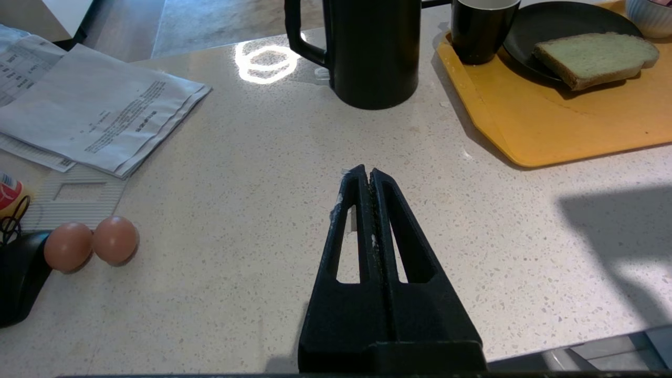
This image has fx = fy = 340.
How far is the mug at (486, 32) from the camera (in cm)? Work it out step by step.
Real size ≈ 7.9 cm
Edge pixels: (451, 32), (507, 32)
Size in the image = 507 - 451 = 56 px
Distance = focal length × real size / size in the image = 340 × 7.9 / 56 = 48.0 cm
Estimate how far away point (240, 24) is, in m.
2.276
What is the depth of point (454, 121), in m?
0.490
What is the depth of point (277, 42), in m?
0.651
